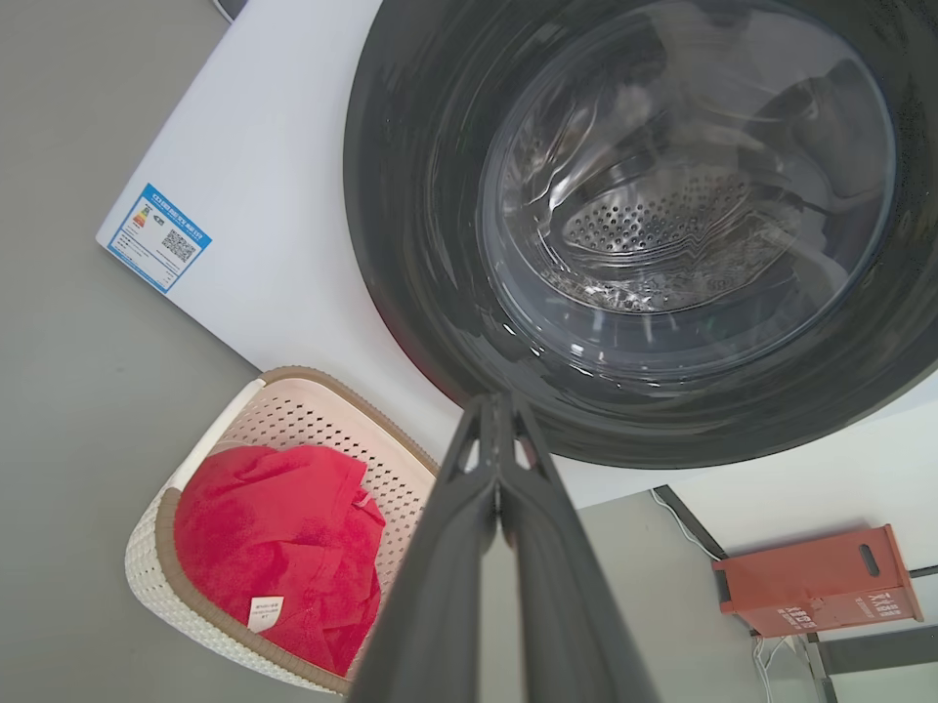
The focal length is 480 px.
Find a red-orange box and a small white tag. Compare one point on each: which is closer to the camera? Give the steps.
Red-orange box: at (823, 584), depth: about 123.6 cm
Small white tag: at (267, 606), depth: about 40.0 cm
Compare the depths: 40.0 < 123.6
Answer: small white tag
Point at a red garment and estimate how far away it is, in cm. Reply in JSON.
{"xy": [280, 520], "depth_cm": 43.6}
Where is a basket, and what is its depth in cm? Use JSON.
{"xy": [293, 408], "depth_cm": 49.3}
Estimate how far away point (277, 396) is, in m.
0.48
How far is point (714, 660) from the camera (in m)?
1.18
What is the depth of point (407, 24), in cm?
29.3
